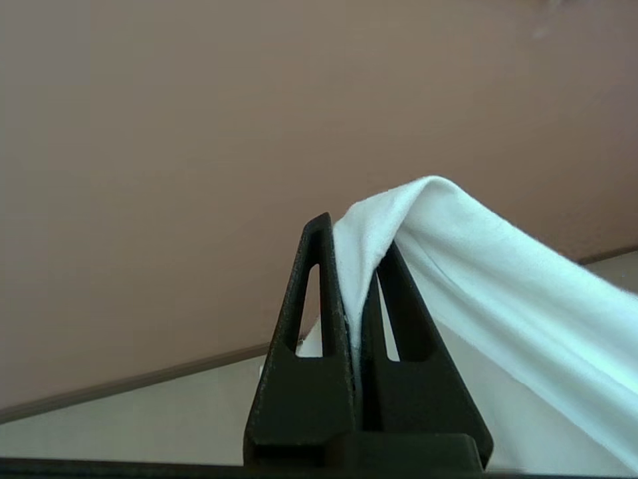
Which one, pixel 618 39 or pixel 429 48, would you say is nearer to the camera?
pixel 429 48

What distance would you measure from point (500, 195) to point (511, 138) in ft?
0.623

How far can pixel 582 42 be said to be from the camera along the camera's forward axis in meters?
1.080

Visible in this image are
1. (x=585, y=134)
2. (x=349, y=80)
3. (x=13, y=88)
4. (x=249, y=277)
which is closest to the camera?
(x=13, y=88)

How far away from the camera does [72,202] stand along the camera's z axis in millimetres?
742

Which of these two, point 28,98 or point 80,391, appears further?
point 80,391

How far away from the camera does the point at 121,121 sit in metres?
0.702

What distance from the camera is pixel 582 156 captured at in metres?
1.367

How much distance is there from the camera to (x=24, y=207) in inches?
27.92

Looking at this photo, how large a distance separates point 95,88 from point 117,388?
74.1 centimetres

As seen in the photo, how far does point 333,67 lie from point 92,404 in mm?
973

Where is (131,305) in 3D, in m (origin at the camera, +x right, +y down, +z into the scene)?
(-0.412, 0.143, 0.929)

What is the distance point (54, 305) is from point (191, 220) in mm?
322

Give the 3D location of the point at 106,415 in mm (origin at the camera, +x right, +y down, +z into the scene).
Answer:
(-525, 432, 1033)

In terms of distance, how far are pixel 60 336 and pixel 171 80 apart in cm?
59.3

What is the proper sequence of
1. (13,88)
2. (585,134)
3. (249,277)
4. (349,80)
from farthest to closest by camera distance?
(585,134)
(249,277)
(349,80)
(13,88)

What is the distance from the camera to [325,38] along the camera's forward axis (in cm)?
78.1

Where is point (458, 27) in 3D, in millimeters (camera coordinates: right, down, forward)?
(285, -434, 897)

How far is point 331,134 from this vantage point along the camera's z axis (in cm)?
90.6

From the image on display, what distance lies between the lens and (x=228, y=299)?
1.048 metres

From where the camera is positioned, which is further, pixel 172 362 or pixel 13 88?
pixel 172 362

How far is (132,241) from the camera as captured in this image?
2.759 ft

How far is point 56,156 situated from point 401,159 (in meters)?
0.717
